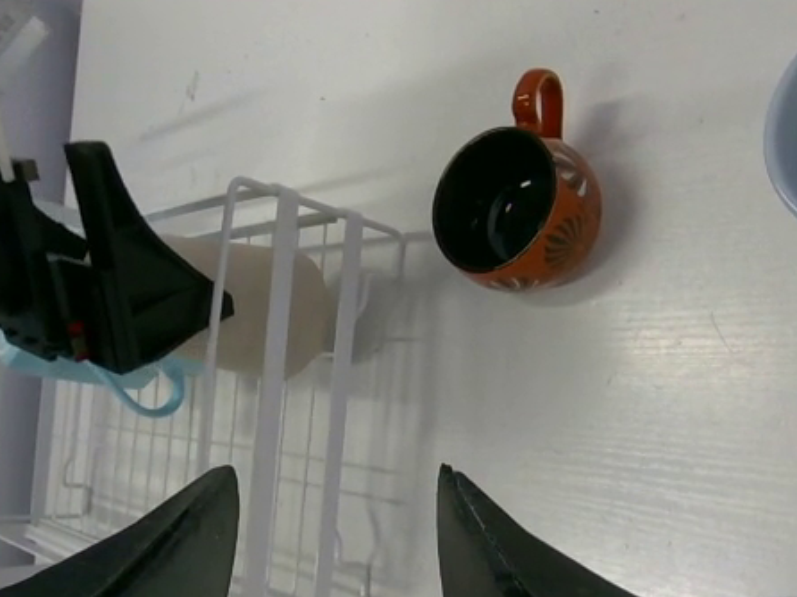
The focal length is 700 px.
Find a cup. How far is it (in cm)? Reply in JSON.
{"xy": [517, 206], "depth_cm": 38.6}
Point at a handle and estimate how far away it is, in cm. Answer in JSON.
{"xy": [536, 102], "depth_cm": 34.2}
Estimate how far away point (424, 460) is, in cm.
44.2
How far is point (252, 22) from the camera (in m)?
0.592
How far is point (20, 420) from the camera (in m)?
0.789
